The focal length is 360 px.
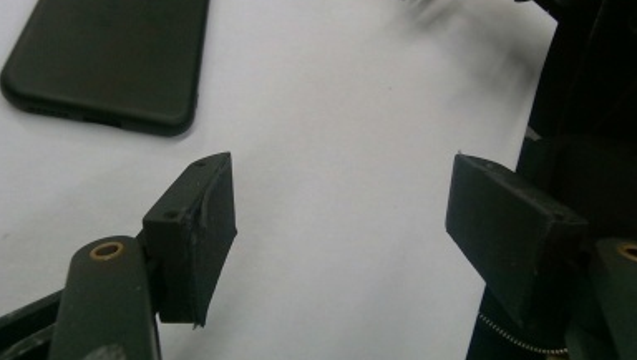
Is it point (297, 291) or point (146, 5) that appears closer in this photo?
point (297, 291)

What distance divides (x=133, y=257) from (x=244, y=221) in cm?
10.0

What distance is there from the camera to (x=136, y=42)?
175 millimetres

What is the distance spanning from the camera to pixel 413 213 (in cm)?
21.5

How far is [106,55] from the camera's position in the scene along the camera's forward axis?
16.4 cm

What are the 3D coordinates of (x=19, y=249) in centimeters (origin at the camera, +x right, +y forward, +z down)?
(-10.7, 12.4, 2.5)

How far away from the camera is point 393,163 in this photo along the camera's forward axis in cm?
22.7

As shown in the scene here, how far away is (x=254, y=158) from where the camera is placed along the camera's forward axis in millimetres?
184

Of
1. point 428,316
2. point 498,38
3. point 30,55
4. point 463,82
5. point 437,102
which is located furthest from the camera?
point 498,38

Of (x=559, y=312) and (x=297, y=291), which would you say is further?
(x=297, y=291)

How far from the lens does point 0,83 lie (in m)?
0.141

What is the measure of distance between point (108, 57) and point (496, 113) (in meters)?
0.291

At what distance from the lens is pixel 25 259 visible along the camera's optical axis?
123 millimetres

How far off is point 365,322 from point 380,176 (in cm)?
8.5

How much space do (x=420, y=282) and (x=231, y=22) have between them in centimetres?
19.1

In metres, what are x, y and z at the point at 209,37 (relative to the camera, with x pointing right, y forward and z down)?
(-0.065, 0.211, -0.085)

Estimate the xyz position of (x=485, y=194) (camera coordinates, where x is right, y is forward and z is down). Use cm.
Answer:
(4.1, 9.1, 0.4)

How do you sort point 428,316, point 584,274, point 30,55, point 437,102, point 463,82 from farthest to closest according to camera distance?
point 463,82
point 437,102
point 428,316
point 30,55
point 584,274

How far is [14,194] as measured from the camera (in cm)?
13.0

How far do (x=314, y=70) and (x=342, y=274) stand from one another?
0.134 meters

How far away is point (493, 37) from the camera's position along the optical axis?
38.2 cm

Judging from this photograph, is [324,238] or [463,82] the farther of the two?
[463,82]

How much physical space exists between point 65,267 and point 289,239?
90 millimetres
